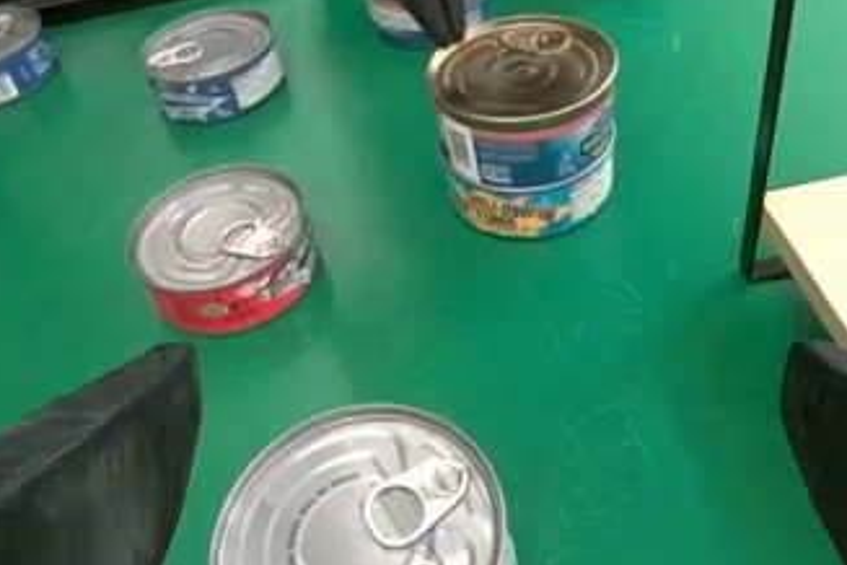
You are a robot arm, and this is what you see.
<question>If this photo were flipped top-to-bottom, which side of the silver pull-tab can at (366,542) would the red-sided can at (224,247) be on: right or left?</question>
<answer>left</answer>
<question>If the red-sided can at (224,247) is going to bump into the silver pull-tab can at (366,542) by moving sideways, it has to move which way in the picture, right or left?</question>
<answer>right</answer>
<question>Suppose a sound pulse were emitted from the camera. Which would it hit sooner, the red-sided can at (224,247) or the silver pull-tab can at (366,542)?</question>
<answer>the silver pull-tab can</answer>
